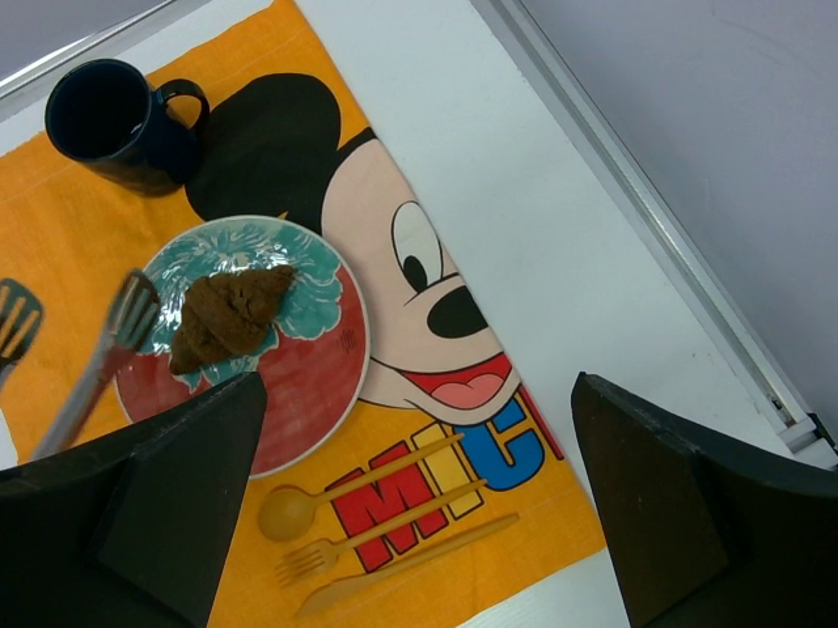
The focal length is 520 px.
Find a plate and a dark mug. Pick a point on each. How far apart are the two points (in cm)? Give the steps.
Plate: at (312, 359), depth ~ 42.5 cm
Dark mug: at (111, 123), depth ~ 46.2 cm
Difference in the image plane ~ 28.2 cm
Depth difference = 46.2 - 42.5 = 3.7 cm
Total distance = sqrt(difference in the image plane**2 + depth difference**2) = sqrt(28.2**2 + 3.7**2) = 28.4 cm
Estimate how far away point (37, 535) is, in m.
0.064
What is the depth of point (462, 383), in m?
0.419
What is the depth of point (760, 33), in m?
0.312
